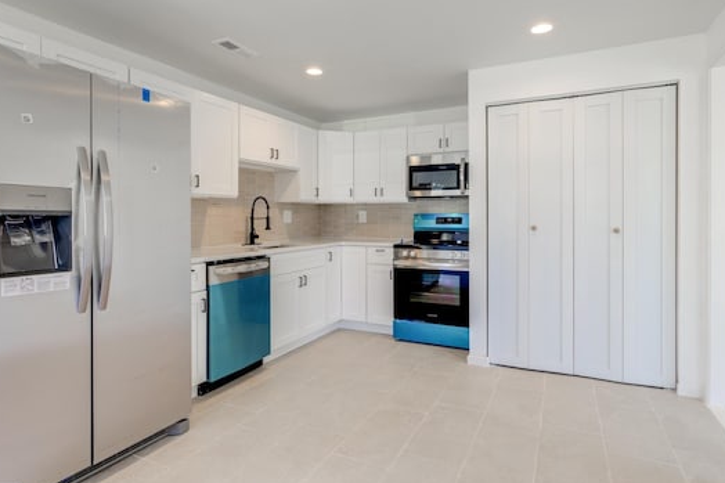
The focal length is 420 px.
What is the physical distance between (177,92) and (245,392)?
2136mm

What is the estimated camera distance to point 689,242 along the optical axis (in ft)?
9.03

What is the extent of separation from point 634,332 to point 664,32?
2017mm

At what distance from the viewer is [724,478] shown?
1952 mm

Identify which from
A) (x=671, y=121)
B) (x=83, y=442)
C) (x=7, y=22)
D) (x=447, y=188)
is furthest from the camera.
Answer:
(x=447, y=188)

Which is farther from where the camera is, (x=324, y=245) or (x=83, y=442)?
(x=324, y=245)

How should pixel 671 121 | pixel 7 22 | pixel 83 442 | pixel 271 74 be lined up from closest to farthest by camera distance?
pixel 83 442, pixel 7 22, pixel 671 121, pixel 271 74

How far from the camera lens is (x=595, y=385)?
3.01 meters

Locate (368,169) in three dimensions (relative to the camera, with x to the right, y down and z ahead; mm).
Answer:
(70, -785, 4496)

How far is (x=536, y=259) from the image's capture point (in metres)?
3.20

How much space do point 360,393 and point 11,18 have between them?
304 cm

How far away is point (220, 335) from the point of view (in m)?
2.92

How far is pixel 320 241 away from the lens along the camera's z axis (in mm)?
4761

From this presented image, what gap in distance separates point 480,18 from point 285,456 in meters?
2.66

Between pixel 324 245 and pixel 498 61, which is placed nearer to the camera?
pixel 498 61

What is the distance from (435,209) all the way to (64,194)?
3.45 meters

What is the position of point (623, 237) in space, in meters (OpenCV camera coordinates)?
(1.85, -0.03, 2.95)

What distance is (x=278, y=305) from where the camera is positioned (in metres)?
3.57

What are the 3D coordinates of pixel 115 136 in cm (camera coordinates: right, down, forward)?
(-117, -50, 198)

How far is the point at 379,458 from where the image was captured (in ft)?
7.04

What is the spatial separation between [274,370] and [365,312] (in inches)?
49.8

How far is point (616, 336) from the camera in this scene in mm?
3008

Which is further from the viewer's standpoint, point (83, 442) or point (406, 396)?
point (406, 396)
